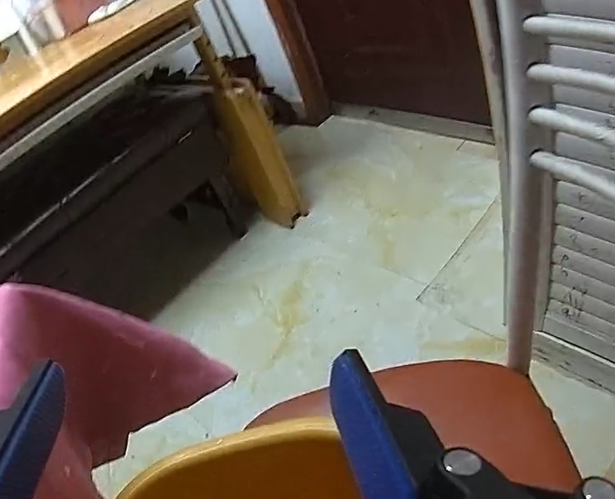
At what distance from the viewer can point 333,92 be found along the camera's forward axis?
6.381 ft

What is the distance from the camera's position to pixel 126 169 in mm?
1167

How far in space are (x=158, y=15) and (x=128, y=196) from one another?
45.4 centimetres

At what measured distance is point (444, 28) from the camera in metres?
1.381

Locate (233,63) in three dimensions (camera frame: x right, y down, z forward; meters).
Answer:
(-0.267, -0.723, 1.863)

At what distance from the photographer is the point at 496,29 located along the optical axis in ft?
1.952

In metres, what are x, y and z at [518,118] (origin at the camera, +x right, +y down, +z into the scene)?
(0.175, -0.101, 0.376)

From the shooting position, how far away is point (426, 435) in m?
0.089

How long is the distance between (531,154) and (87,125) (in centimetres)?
134.3

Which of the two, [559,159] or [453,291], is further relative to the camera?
[453,291]

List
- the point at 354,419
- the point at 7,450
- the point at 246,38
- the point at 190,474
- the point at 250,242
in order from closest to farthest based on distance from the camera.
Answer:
1. the point at 7,450
2. the point at 354,419
3. the point at 190,474
4. the point at 250,242
5. the point at 246,38

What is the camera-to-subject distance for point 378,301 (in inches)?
48.48

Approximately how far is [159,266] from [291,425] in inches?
52.40

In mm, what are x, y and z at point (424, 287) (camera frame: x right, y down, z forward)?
(289, 93, 1220)

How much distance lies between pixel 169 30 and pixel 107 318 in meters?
0.975

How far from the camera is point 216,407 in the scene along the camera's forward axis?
1.102 m

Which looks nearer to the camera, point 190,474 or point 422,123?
point 190,474

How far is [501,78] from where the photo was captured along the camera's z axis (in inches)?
25.12

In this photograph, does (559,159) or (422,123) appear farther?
(422,123)

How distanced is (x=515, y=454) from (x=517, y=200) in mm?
239

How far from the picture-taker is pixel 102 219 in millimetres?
1153

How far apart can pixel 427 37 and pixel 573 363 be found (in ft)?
3.419

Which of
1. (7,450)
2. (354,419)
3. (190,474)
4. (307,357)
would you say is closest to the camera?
(7,450)
